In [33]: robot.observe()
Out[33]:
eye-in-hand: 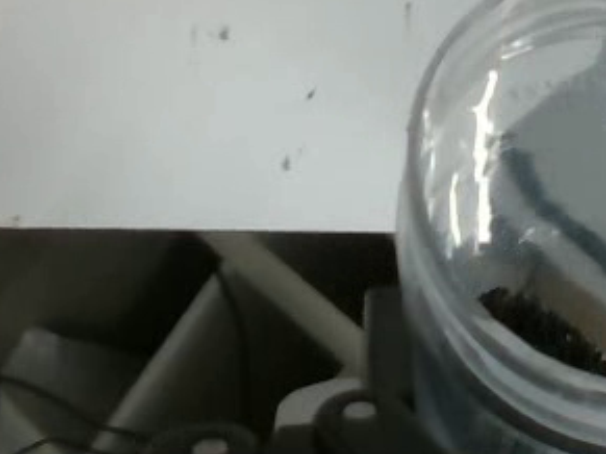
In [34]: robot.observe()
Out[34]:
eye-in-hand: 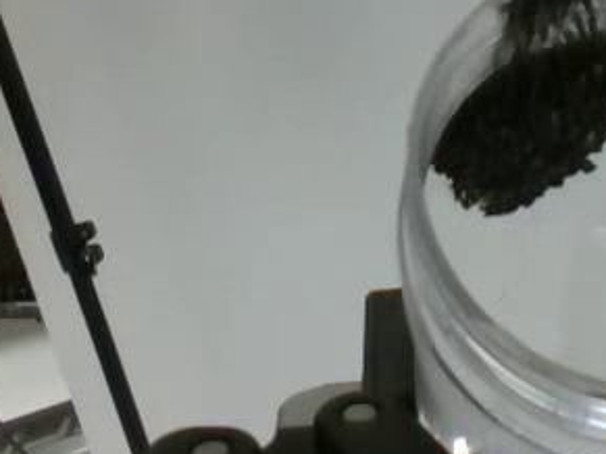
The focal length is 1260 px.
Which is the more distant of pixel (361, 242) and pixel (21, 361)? pixel (21, 361)
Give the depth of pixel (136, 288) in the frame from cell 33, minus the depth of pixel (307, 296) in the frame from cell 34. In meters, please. 0.51 m
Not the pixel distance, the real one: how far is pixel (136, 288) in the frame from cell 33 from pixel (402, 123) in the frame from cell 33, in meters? 1.02 m
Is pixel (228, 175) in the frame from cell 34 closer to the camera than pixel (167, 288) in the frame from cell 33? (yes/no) yes
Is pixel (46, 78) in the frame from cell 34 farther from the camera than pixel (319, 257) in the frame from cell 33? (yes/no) no
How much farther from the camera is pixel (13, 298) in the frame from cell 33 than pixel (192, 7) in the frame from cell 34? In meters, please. 0.38 m
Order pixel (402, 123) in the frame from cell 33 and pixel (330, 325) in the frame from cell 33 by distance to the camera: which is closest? pixel (402, 123) in the frame from cell 33
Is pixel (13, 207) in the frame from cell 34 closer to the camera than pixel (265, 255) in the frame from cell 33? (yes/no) yes
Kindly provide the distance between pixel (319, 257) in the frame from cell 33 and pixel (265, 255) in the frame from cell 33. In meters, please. 0.13 m
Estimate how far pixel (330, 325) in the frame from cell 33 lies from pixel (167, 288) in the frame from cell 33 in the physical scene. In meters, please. 0.51 m
